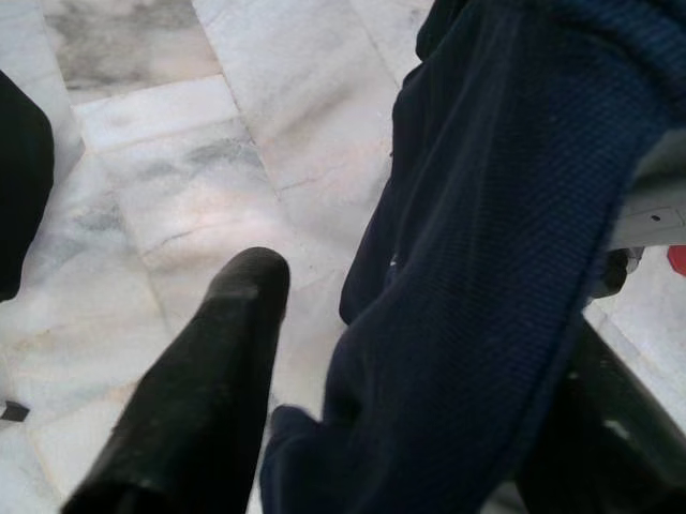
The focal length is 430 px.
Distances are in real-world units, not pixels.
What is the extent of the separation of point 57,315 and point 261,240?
1.260ft

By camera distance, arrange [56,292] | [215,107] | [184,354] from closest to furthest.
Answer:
1. [184,354]
2. [56,292]
3. [215,107]

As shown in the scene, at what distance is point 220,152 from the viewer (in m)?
0.846

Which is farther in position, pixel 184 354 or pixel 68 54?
pixel 68 54

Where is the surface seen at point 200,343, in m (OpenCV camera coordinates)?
(-0.021, 0.013, 0.063)

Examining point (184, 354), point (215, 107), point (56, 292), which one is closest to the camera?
point (184, 354)

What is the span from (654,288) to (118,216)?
1.026 m

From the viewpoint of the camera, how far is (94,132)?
858 millimetres

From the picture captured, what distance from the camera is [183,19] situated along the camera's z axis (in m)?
0.935

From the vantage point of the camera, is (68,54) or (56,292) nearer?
(56,292)

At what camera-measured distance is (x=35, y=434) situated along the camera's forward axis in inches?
27.48

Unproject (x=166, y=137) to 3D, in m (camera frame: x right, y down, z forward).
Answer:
(-0.363, -0.242, 0.855)

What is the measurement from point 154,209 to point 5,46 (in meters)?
0.529

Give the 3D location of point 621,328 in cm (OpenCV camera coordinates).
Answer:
(50.5, 13.0, 78.4)

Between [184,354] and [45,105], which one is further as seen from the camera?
[45,105]

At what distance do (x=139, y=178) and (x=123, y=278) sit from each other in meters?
0.202

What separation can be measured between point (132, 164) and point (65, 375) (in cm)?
40.7

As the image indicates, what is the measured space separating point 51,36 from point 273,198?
63.4 cm

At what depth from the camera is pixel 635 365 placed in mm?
767

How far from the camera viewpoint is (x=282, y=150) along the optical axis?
33.41 inches

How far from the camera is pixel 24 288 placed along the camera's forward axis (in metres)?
0.766

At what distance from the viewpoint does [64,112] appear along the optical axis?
34.25 inches

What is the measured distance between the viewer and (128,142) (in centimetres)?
85.1
